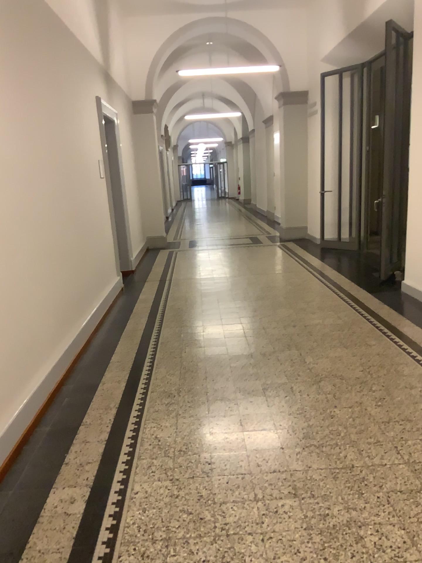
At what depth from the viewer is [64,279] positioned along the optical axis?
388 centimetres

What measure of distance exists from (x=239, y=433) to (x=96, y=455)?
2.69ft

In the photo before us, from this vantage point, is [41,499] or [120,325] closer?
[41,499]

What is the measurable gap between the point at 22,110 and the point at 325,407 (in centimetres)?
281

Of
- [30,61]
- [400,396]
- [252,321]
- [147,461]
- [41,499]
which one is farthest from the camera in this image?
[252,321]

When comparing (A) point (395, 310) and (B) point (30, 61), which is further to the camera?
(A) point (395, 310)

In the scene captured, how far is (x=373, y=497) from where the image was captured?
2.15m

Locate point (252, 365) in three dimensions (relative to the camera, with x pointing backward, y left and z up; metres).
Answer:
(-3.69, -0.34, -0.71)

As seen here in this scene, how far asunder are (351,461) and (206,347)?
6.19 feet

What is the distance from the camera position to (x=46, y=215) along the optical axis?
3.50 meters

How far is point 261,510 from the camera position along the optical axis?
6.93ft

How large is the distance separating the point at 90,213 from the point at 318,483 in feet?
12.0

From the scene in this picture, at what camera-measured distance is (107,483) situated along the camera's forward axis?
2.34 metres

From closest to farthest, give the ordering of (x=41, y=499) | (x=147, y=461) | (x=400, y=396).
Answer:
(x=41, y=499) < (x=147, y=461) < (x=400, y=396)

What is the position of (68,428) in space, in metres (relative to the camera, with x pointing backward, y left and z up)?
(-2.88, 0.88, -0.95)

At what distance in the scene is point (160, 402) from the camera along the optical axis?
316 cm

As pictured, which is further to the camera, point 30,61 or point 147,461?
point 30,61

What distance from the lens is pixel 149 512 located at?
213cm

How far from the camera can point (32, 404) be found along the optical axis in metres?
2.90

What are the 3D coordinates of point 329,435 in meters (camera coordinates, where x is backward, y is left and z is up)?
(-2.65, -0.68, -0.91)

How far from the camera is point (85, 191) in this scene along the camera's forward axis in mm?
4859

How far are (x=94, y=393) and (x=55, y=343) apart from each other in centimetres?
54

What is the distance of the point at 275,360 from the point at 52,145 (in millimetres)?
2524
